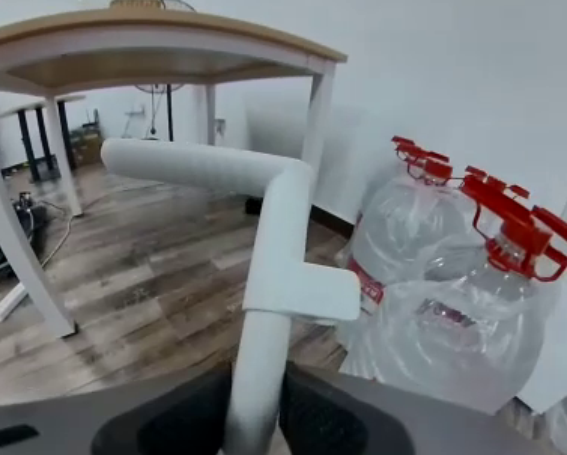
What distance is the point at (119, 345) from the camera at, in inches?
18.5 inches from the camera.
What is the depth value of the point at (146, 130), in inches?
The point at (146, 130) sits about 114.1 inches away.
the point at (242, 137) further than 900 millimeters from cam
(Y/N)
Y
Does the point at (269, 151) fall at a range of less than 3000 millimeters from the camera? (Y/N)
Y
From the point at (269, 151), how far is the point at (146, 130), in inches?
It comes to 103.0 inches.
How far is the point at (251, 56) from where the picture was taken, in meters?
Its depth is about 0.494 meters.
